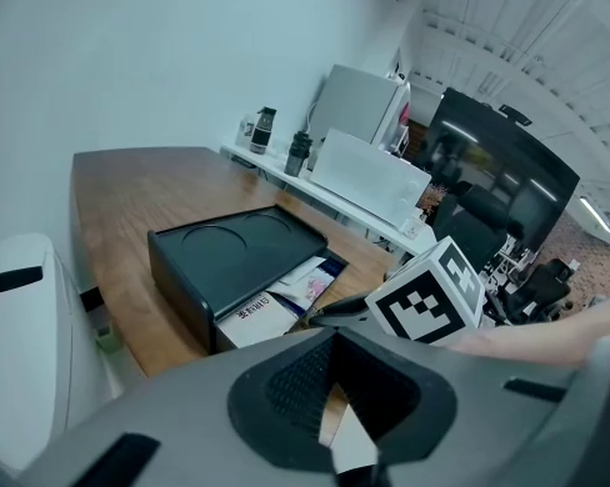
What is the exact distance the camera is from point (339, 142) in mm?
683

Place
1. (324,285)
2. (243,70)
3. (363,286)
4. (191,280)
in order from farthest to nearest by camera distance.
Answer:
(243,70), (363,286), (324,285), (191,280)

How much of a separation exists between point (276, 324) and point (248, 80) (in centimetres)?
108.7

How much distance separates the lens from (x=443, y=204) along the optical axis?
943mm

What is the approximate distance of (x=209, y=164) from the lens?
673mm

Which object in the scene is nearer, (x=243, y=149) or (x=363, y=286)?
(x=363, y=286)

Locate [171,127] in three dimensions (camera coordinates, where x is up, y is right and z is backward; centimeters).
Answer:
(46.9, -57.3, -64.8)

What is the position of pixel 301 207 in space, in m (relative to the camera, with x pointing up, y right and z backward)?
(0.119, -0.012, -0.628)

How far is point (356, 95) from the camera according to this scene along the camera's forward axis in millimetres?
984

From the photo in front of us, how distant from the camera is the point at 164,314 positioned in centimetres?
20.8

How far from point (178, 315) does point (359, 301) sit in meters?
0.23

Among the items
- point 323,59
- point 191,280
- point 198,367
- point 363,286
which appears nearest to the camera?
point 198,367

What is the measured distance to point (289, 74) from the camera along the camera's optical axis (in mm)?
892

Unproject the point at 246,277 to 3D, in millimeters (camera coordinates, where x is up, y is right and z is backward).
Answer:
(-40, -67, -217)

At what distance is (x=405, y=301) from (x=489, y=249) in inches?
49.65

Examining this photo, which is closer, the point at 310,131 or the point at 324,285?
the point at 324,285

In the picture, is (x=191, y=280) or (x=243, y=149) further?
(x=243, y=149)

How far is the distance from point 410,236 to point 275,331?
2.127 feet

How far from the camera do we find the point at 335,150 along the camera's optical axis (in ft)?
2.30

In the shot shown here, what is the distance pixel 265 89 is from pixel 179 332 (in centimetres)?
116.0

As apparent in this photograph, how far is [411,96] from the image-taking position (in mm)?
2953

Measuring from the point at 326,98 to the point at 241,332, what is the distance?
141.4cm

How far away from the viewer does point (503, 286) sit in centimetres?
146.0
